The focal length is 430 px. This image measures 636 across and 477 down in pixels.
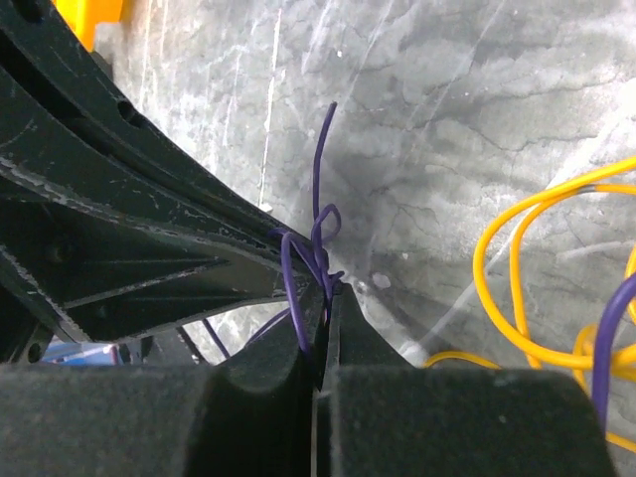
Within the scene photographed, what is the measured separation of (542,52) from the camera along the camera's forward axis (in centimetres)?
9.7

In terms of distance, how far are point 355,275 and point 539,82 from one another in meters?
0.09

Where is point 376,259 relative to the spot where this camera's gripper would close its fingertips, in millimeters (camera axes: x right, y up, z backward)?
(16, 10, -3)

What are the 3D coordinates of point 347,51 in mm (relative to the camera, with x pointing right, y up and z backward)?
(10, 66, -150)

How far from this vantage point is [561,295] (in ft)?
0.33

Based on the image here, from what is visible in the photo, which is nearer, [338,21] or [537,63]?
[537,63]

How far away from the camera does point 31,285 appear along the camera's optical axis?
0.404ft

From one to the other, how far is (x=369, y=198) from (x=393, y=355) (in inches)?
3.04

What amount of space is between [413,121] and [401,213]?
0.03m

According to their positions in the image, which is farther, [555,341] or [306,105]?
[306,105]

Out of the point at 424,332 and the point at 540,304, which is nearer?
the point at 540,304

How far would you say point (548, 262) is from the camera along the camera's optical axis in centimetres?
10.2

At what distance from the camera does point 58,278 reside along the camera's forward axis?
13.0cm

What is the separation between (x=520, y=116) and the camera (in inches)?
4.07

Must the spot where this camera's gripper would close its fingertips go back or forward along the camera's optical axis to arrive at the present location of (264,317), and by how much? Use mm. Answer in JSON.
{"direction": "forward", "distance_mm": 75}

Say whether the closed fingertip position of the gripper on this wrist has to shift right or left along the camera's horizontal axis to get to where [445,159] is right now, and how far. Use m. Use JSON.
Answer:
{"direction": "right", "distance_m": 0.032}

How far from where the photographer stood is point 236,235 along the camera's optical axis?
0.432ft

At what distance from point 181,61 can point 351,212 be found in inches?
6.84

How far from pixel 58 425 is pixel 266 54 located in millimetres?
185

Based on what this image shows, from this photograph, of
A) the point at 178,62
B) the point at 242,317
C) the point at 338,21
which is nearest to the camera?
the point at 338,21

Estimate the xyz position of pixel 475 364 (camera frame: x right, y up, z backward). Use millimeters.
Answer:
(47, -37, -124)

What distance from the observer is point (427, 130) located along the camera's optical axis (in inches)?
5.00

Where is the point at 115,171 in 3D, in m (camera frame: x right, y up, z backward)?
(-0.052, 0.017, -0.114)

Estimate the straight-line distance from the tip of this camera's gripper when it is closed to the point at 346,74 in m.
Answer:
0.08

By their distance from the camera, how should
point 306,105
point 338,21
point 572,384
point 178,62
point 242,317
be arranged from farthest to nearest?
point 178,62, point 242,317, point 306,105, point 338,21, point 572,384

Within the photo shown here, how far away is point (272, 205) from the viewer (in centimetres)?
20.3

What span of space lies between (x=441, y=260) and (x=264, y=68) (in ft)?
0.40
